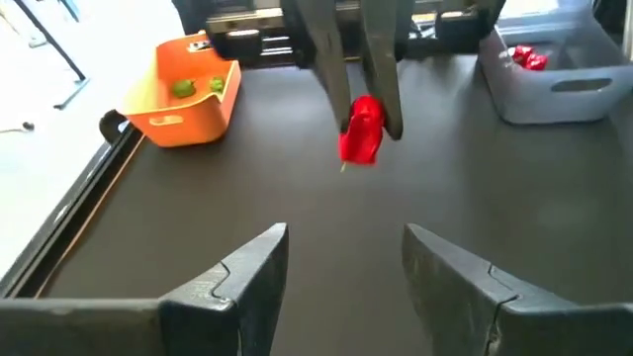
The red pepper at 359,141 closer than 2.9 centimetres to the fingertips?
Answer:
No.
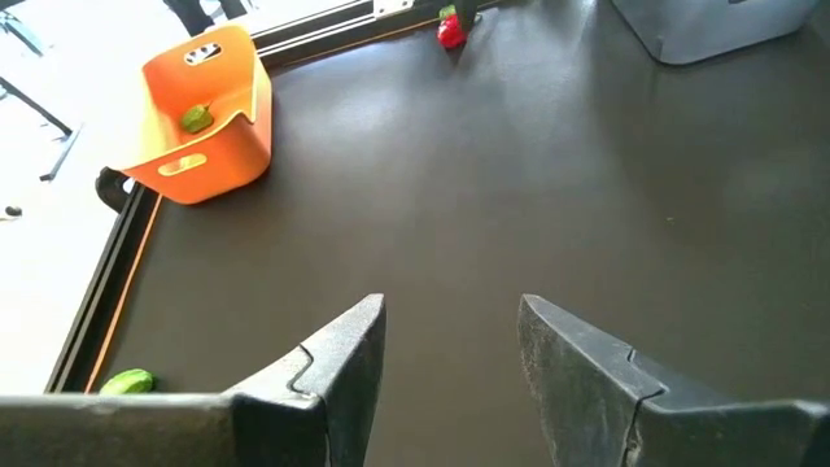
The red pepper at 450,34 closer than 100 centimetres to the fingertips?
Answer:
Yes.
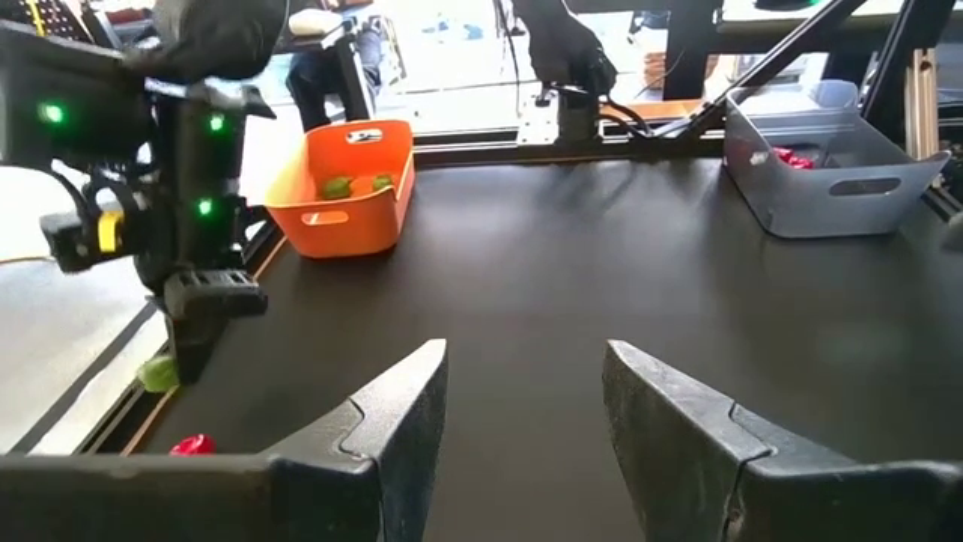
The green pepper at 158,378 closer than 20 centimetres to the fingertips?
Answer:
No.
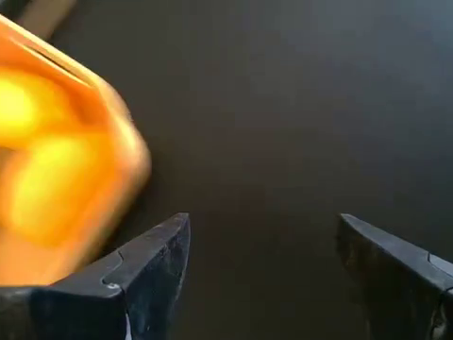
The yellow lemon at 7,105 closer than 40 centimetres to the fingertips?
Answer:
Yes.
